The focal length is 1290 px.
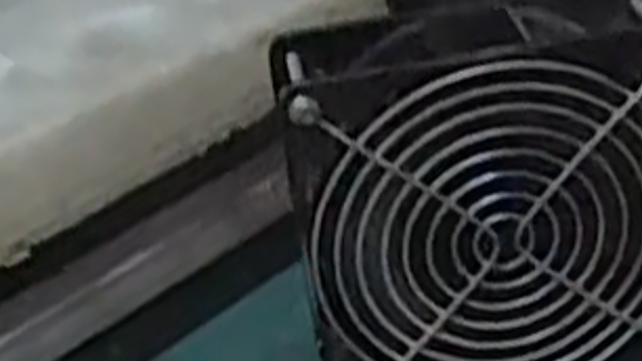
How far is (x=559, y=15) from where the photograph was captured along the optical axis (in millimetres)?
382

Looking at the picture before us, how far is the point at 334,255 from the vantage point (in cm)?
37.8

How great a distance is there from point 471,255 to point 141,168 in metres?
0.109

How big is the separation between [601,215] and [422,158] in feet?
0.192

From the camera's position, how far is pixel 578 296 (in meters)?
0.389

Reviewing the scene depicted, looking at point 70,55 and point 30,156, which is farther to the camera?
point 70,55

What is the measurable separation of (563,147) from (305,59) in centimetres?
7.9

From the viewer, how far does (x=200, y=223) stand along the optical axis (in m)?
0.513

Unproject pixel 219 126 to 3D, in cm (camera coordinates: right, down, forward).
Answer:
(-3.3, -1.8, 43.2)

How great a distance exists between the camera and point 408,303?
38.5cm

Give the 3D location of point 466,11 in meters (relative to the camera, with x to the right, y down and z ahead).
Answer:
(0.043, -0.050, 0.382)

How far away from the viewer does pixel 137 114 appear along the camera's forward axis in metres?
0.412

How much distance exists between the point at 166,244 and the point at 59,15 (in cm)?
10.4

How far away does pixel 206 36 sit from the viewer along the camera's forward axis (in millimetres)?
435

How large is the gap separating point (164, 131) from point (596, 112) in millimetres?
140

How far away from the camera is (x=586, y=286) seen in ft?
1.273

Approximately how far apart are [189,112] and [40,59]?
0.160 ft

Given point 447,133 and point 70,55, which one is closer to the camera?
point 447,133

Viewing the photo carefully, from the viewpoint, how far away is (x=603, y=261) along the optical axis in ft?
1.258

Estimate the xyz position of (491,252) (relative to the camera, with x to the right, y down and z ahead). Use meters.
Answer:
(0.050, 0.021, 0.379)
